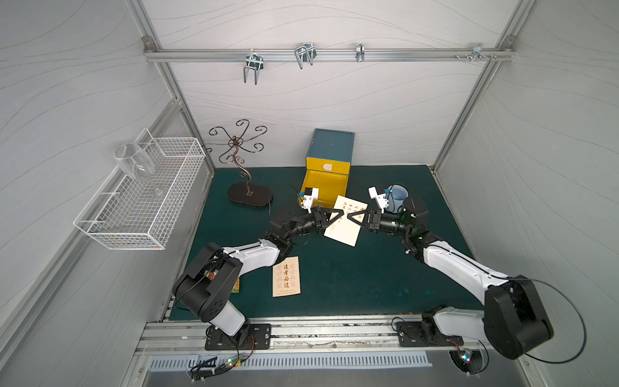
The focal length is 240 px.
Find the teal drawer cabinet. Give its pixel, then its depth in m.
(328, 144), 1.027 m
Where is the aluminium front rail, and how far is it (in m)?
(171, 337), 0.768 m
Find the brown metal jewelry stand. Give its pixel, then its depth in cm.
(250, 194), 111.2 cm
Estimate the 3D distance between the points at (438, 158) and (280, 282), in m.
0.975
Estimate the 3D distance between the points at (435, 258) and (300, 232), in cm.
37.0
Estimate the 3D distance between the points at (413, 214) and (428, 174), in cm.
71.0
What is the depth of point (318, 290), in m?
0.842
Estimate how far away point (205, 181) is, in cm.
121.4
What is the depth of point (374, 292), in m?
0.844
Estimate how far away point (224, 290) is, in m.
0.454
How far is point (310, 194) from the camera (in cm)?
76.1
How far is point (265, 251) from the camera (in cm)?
61.5
